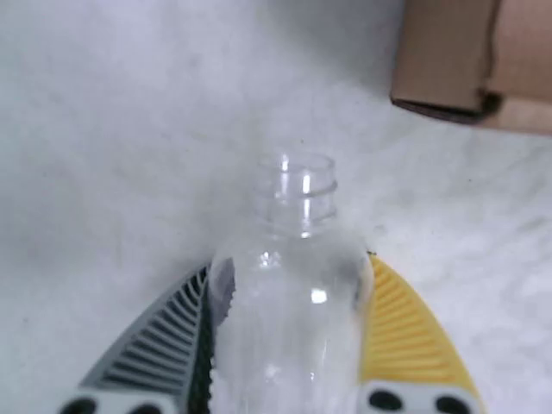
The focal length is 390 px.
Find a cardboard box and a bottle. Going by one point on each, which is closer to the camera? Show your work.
Cardboard box: pixel (474, 58), depth ≈ 5.9 cm
Bottle: pixel (290, 278), depth ≈ 12.7 cm
Compare the depths: 5.9 < 12.7
Closer to the camera: cardboard box
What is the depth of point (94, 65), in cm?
10.9
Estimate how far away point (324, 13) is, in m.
0.10
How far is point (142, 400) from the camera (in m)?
0.09
